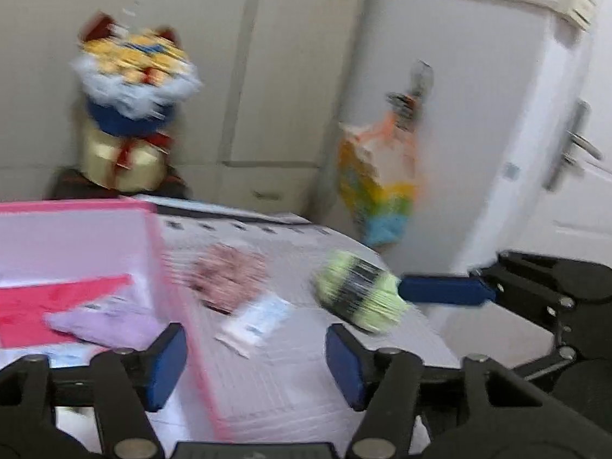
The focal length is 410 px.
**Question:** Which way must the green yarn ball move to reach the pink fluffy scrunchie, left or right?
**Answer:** left

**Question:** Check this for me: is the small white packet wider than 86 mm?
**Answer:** No.

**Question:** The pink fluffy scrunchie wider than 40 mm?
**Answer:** Yes.

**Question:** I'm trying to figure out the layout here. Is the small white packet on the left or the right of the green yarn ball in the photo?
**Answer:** left

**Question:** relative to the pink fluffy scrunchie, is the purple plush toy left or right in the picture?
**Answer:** left

